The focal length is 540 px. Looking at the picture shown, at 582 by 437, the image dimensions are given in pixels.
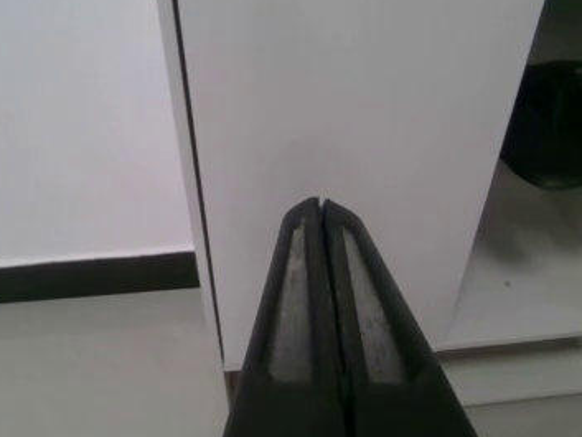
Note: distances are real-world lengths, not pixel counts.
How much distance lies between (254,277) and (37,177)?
334mm

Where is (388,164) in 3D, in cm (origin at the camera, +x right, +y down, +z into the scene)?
(6.3, -3.5, 35.8)

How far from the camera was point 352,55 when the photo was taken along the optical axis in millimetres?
307

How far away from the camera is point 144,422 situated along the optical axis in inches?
22.64

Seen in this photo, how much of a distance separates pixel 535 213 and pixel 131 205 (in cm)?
48.2

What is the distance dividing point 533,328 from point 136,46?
0.47 m

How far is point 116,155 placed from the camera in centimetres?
59.5

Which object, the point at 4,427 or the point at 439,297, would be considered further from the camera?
the point at 4,427

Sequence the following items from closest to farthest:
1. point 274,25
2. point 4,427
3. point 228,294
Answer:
point 274,25, point 228,294, point 4,427

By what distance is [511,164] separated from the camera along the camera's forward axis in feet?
1.36

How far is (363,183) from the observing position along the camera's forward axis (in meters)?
0.36

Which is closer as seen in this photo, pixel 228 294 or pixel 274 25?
pixel 274 25

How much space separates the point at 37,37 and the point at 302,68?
12.86 inches

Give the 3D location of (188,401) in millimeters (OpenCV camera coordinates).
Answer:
(-114, 204, 594)

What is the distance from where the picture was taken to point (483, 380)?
59.9 centimetres

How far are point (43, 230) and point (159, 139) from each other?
191 millimetres

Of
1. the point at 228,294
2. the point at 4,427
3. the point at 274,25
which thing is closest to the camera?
the point at 274,25

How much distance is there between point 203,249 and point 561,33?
45.1cm

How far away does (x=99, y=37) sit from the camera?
514 mm

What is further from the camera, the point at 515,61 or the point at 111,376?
the point at 111,376

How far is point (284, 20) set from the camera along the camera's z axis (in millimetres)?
288

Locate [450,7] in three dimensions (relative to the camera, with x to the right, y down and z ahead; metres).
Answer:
(0.086, -0.114, 0.300)

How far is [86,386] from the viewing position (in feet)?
2.00
